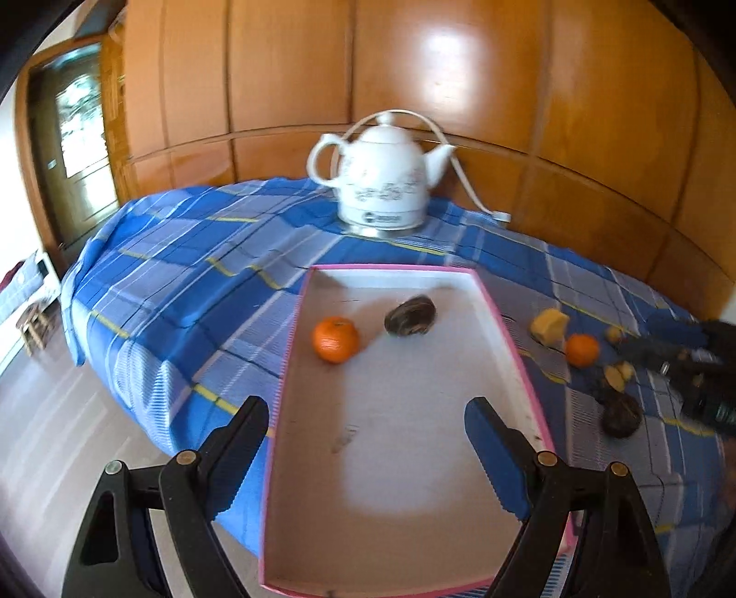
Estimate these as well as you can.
**Question:** Cropping in from just one edge, from which edge, top or bottom, would the white ceramic electric kettle seen at (382, 184) survive longer than the dark brown wrinkled fruit seen at (410, 316)?
(A) top
(B) bottom
**Answer:** B

**Question:** Suppose the picture is drawn on a screen starting at its top row. Which shows up first, the white ceramic electric kettle seen at (382, 184) or the dark brown wrinkled fruit seen at (410, 316)?
(A) the white ceramic electric kettle
(B) the dark brown wrinkled fruit
**Answer:** A

